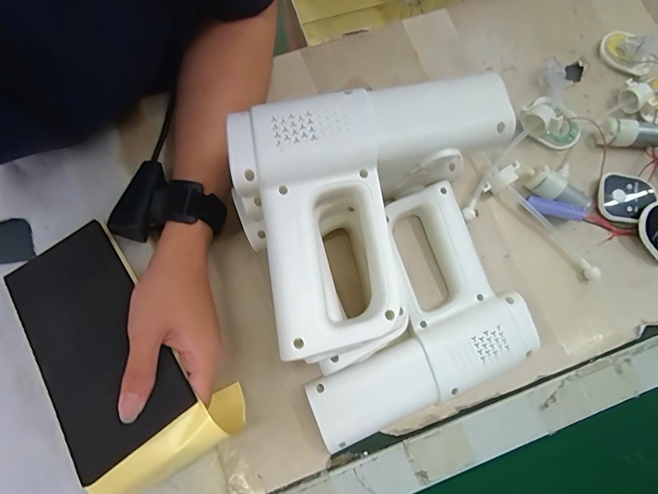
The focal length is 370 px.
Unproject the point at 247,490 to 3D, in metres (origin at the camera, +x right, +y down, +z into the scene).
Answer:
(-0.068, 0.203, 0.313)

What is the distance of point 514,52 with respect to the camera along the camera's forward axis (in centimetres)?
40.4

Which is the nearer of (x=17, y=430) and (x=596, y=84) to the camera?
(x=17, y=430)

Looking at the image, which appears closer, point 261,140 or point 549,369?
point 261,140

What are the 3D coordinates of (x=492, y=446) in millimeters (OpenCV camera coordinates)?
(144, 175, 324)

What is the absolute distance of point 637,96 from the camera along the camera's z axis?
376 mm

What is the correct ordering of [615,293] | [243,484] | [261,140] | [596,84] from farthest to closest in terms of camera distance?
1. [596,84]
2. [615,293]
3. [243,484]
4. [261,140]

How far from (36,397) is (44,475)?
0.064 meters

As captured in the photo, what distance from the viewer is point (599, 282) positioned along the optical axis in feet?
1.157

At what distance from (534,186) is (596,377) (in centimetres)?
18.6

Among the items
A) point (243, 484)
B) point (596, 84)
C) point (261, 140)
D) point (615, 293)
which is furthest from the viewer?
point (596, 84)

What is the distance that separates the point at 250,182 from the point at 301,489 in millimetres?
258

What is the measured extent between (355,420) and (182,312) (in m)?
0.166

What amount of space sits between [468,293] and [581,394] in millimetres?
134

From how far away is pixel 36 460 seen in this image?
31.8 cm

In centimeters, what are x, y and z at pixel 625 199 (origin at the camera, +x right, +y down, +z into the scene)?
(29.3, -4.7, 36.2)

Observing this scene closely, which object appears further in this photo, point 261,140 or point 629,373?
point 629,373

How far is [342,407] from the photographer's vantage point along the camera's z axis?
0.310m

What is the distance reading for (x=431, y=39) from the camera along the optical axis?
40.9cm

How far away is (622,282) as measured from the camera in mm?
352

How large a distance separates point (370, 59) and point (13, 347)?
0.449 metres

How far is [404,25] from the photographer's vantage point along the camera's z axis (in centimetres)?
41.5

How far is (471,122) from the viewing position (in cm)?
27.5
